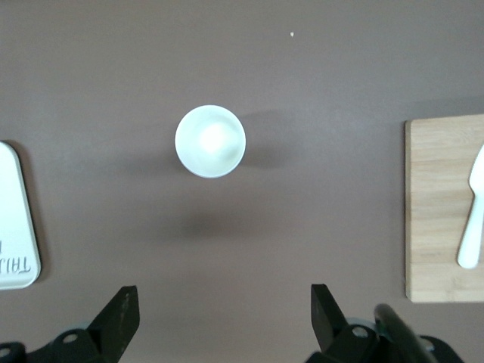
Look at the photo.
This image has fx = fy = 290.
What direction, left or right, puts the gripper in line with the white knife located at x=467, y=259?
right
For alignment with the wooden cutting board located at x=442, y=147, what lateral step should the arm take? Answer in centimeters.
right 25.7 centimeters
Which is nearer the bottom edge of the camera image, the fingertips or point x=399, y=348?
point x=399, y=348
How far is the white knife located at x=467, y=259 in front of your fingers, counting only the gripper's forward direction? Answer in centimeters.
19.5 centimeters
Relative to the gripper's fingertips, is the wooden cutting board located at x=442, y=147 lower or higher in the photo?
higher
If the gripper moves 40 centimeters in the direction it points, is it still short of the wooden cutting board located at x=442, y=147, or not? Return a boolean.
false
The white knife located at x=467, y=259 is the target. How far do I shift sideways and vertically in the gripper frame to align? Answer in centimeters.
right 29.6 centimeters, down 6.0 centimeters
